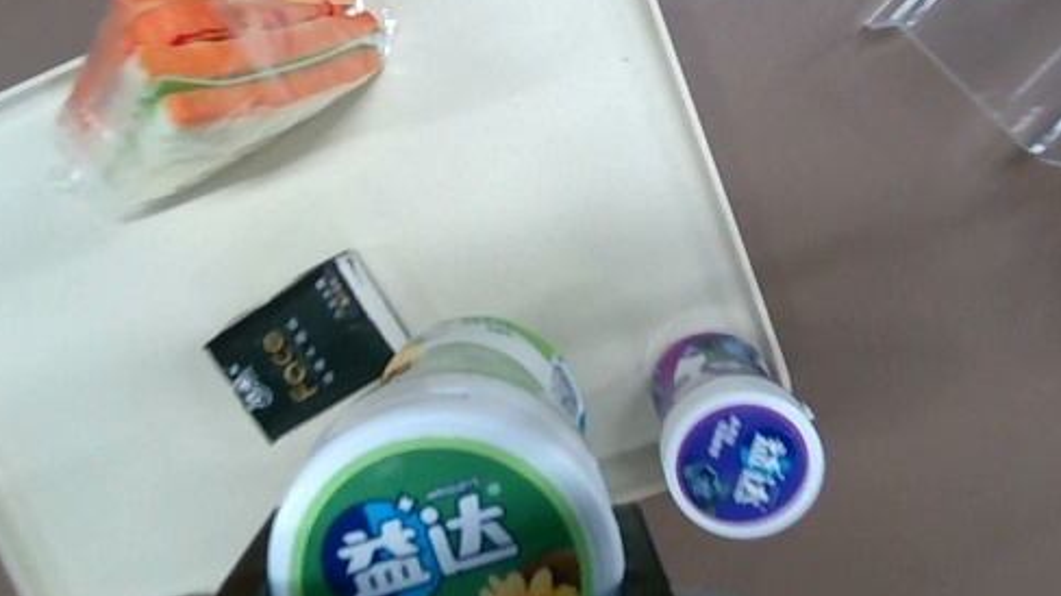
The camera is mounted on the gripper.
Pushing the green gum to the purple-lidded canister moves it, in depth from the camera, farther
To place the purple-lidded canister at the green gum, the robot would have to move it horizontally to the left in the image.
